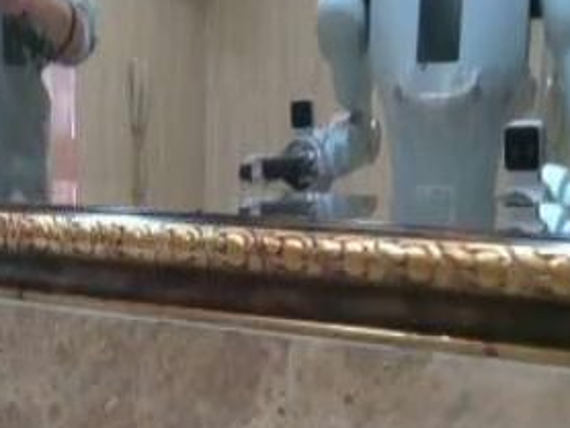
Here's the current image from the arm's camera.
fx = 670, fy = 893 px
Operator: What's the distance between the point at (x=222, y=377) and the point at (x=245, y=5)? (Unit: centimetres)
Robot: 266.5
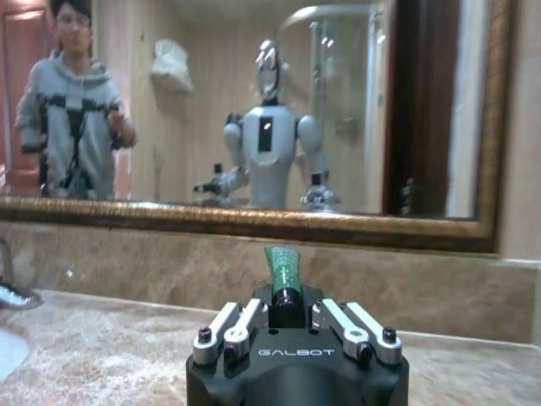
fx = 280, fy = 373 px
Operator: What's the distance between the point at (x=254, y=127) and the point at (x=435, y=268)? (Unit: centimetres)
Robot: 106.0
